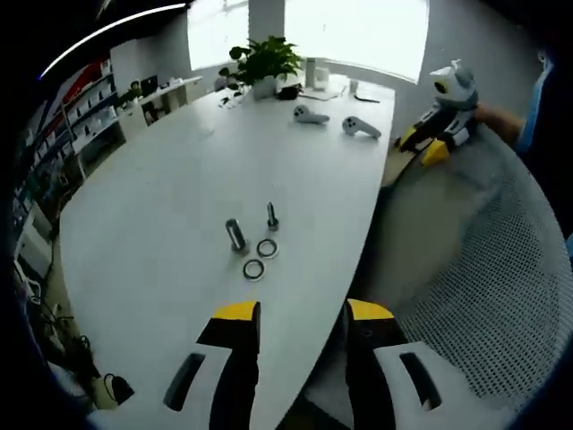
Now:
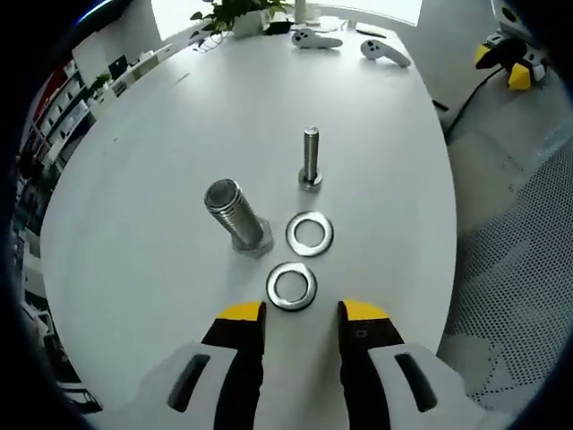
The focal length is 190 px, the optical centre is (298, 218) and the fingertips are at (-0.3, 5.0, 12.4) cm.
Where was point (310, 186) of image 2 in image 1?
[272, 227]
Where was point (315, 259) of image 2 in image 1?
[268, 260]
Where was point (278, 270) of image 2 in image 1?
[250, 262]
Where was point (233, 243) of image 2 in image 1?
[231, 246]
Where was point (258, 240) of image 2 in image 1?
[243, 247]
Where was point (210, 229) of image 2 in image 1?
[213, 237]
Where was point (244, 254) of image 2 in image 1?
[235, 253]
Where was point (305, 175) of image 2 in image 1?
[269, 221]
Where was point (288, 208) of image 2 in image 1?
[261, 235]
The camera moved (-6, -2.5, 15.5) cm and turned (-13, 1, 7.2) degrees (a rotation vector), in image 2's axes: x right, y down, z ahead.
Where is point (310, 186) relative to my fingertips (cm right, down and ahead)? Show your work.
Same point in image 1: (272, 227)
Lens distortion: small
Without the rotation = (272, 227) rotated by (13, -1, -7.2) degrees = (267, 187)
Disparity in x = 267 - 310 = -43 px
Pixels from centre = 267 - 298 = -31 px
Depth = (focal length * move right - pixels from centre * move ahead) / disparity = (190 * (-6) - (-31) * 15.5) / (-43) = (-1140 - (-480.5)) / (-43) = -659.5 / (-43) = 15.3 cm
Right of the camera = (x - centre x) * depth / focal length = (310 - 298) * 15.3 / 190 = 1.0 cm
Down from the camera = (y - centre y) * depth / focal length = (186 - 218) * 15.3 / 190 = -2.6 cm
From the fingertips = (right, down, depth) - fingertips = (1.0, -2.6, 15.3) - (-0.3, 5.0, 12.4) = (1.3, -7.6, 2.9) cm
Between the fingers? no
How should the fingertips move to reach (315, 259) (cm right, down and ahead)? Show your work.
Same point in image 1: (268, 260)
Lens distortion: small
Without the rotation = (268, 260) rotated by (13, -1, -7.2) degrees = (268, 220)
Disparity in x = 268 - 315 = -47 px
Pixels from centre = 268 - 298 = -30 px
Depth = (focal length * move right - pixels from centre * move ahead) / disparity = (190 * (-6) - (-30) * 15.5) / (-47) = (-1140 - (-465)) / (-47) = -675 / (-47) = 14.4 cm
Right of the camera = (x - centre x) * depth / focal length = (315 - 298) * 14.4 / 190 = 1.3 cm
Down from the camera = (y - centre y) * depth / focal length = (259 - 218) * 14.4 / 190 = 3.1 cm
From the fingertips = (right, down, depth) - fingertips = (1.3, 3.1, 14.4) - (-0.3, 5.0, 12.4) = (1.6, -1.9, 2.0) cm
Between the fingers? no
